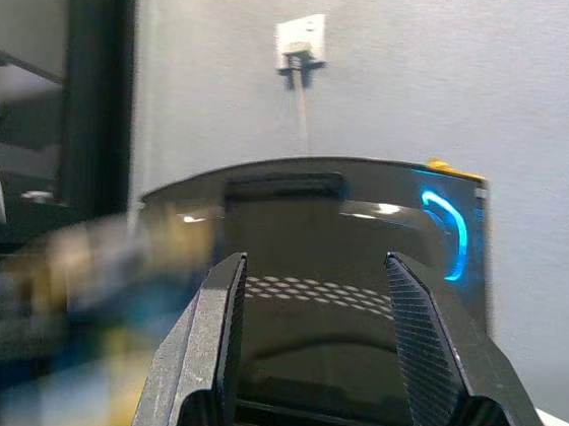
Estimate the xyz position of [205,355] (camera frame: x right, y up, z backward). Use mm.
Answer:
(-14, -25, -71)

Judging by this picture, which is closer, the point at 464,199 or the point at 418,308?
the point at 418,308

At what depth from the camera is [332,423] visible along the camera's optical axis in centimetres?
43.7

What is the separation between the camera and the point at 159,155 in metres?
0.74

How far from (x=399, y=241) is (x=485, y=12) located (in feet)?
1.25

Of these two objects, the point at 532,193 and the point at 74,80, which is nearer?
the point at 532,193

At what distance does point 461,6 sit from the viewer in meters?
0.58

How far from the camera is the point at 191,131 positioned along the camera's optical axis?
0.72m

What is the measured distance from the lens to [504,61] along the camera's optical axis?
21.86 inches

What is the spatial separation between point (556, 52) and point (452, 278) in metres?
0.36

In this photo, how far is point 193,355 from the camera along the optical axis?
72mm

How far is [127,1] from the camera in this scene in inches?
28.98

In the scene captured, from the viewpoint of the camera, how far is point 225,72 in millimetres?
706

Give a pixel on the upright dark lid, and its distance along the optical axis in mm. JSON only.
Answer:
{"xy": [334, 215], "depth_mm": 427}

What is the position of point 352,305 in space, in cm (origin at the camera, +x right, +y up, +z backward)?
(6.9, -9.5, -42.5)

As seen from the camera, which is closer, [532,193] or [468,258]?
[468,258]
